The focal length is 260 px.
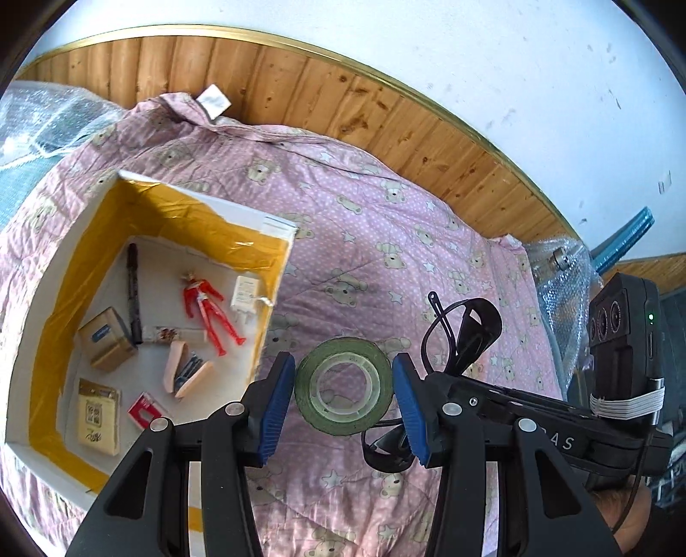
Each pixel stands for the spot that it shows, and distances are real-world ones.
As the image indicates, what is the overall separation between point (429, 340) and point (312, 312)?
20.3 centimetres

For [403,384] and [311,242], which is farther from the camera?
[311,242]

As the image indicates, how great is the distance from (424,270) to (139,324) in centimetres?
48.0

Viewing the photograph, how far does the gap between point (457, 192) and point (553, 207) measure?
32.9cm

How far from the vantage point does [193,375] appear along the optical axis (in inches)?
9.09

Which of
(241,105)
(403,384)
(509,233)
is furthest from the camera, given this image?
(509,233)

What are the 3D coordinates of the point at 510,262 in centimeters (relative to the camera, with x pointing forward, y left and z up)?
(66.1, -49.4, 8.1)

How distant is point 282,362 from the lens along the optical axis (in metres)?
0.112

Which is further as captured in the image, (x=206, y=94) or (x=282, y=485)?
(x=206, y=94)

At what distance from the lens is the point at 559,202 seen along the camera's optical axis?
1.756 feet

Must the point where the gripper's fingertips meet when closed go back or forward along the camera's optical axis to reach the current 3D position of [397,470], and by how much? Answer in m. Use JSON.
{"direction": "forward", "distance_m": 0.030}

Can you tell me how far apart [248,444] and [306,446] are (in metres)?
0.245

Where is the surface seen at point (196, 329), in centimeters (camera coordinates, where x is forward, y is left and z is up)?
(27.2, 17.2, -4.6)

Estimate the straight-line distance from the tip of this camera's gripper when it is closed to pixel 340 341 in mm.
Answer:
11

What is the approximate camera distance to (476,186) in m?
0.547

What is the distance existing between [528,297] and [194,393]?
806 mm

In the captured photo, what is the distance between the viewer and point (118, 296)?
0.777ft

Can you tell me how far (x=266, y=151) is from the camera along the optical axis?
429 mm

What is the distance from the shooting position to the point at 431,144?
18.53 inches

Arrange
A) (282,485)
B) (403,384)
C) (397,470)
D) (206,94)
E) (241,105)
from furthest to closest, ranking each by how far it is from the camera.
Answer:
(241,105)
(206,94)
(282,485)
(397,470)
(403,384)

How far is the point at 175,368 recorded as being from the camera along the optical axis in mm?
226

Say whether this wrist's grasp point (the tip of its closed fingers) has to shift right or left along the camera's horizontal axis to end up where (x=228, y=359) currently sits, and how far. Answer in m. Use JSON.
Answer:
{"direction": "left", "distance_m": 0.131}

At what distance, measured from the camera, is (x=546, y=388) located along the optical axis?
520 mm

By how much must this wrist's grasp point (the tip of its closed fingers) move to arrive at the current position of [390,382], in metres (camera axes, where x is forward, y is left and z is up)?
(-0.008, -0.024, -0.011)

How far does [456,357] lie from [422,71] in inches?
18.86

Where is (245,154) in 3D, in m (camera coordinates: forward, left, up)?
(0.409, 0.178, 0.246)

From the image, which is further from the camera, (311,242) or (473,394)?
(311,242)
